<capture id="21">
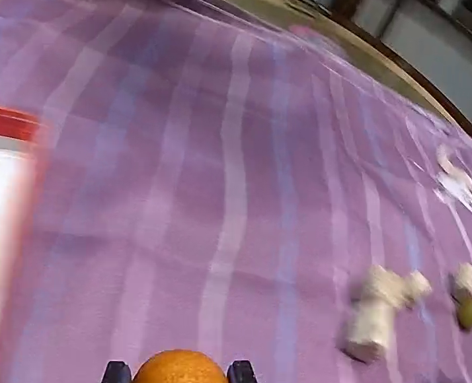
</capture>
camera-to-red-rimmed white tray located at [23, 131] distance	21.6 cm
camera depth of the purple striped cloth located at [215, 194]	26.4 cm
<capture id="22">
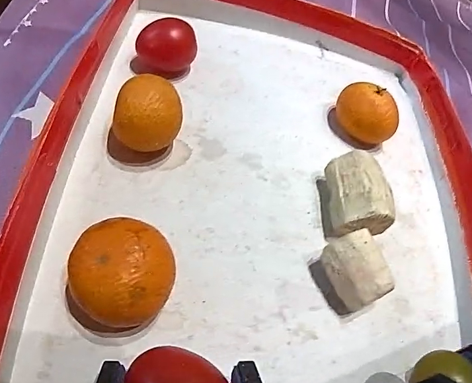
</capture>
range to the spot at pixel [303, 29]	26.3 cm
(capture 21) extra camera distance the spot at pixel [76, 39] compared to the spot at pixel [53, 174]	8.8 cm
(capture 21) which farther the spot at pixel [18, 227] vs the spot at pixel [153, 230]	the spot at pixel [153, 230]
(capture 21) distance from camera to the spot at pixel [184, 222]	23.7 cm
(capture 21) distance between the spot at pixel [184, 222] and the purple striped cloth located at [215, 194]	3.6 cm
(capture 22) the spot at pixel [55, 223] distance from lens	15.1 cm
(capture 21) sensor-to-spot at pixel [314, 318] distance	23.4 cm
